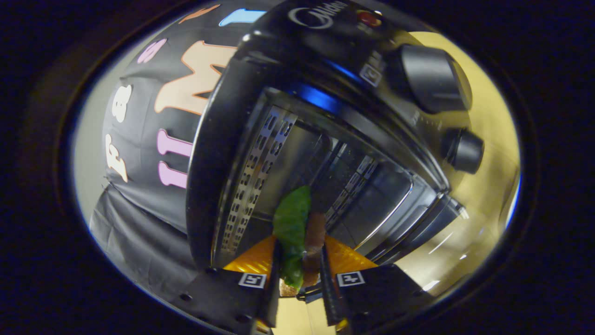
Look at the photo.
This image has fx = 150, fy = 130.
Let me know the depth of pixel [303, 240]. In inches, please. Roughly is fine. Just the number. 4
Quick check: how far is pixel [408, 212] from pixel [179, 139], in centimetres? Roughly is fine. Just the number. 70
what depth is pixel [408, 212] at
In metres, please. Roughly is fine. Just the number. 0.11
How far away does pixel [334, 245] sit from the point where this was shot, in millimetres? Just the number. 110
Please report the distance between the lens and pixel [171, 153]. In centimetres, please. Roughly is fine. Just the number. 47
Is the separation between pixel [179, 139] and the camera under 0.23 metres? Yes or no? no
